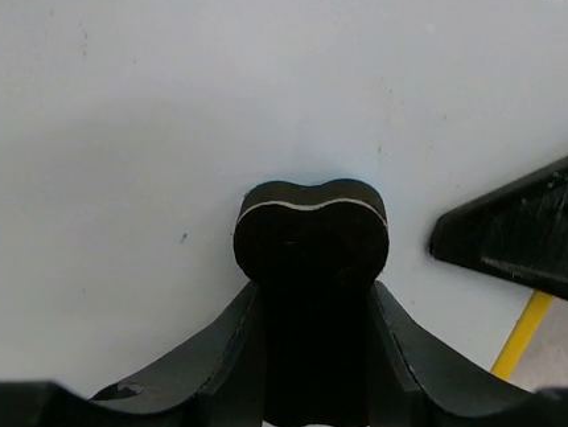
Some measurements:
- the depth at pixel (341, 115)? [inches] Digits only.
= 5.2
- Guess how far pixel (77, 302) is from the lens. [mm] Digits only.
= 162
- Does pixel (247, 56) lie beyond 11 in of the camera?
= No
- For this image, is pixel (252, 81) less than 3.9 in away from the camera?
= No
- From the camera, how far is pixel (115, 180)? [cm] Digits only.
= 14.9
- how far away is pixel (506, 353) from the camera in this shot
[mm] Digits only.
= 147
